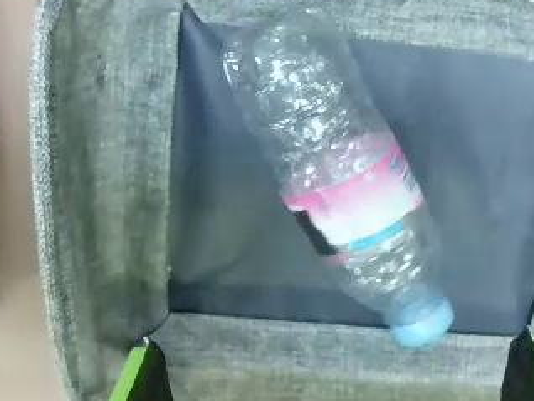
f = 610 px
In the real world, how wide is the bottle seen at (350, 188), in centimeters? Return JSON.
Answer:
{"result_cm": 5.3}
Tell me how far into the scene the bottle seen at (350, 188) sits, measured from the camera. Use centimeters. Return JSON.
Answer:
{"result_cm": 25.1}
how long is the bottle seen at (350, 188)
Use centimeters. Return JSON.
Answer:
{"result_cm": 16.7}
